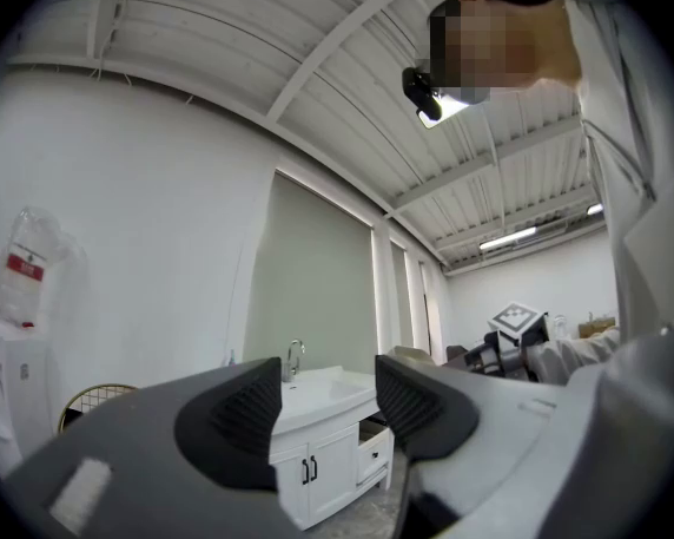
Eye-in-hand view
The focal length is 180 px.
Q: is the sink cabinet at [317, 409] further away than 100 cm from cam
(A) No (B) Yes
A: A
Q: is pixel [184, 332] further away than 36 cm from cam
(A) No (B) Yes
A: B
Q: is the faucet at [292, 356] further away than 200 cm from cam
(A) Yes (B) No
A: B
